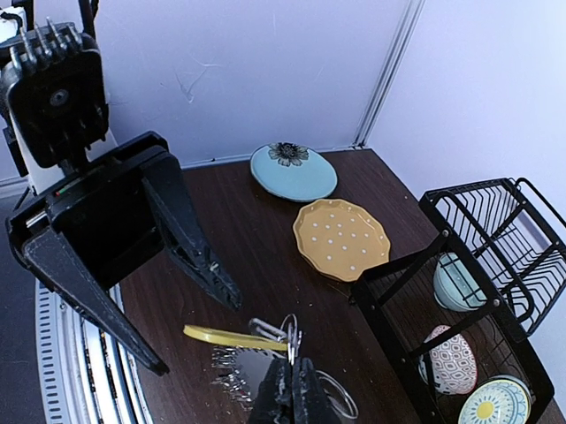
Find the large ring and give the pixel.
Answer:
(334, 395)

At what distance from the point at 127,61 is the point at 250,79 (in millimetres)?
266

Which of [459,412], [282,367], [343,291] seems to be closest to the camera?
[282,367]

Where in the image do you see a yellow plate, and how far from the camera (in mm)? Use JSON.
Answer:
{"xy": [340, 238], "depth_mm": 571}

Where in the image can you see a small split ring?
(290,331)

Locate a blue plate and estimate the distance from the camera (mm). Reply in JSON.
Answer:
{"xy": [292, 171], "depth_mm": 682}

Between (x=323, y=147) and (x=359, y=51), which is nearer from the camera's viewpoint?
(x=359, y=51)

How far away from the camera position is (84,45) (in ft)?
0.23

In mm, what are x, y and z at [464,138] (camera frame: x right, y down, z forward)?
(406, -163, 591)

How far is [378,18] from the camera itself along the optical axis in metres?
0.61

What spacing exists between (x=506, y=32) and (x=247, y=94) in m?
0.59

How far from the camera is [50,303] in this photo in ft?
1.16

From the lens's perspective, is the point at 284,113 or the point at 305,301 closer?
the point at 305,301

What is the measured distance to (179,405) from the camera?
1.050 feet

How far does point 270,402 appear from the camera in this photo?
0.07 m

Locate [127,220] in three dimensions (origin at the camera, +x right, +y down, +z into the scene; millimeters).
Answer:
(-88, 6, 150)

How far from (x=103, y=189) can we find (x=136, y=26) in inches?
18.73

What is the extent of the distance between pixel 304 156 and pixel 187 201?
609mm

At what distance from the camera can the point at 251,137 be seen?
2.390ft

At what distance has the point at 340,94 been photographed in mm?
747

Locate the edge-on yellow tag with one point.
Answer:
[234, 336]

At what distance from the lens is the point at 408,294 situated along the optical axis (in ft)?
1.69
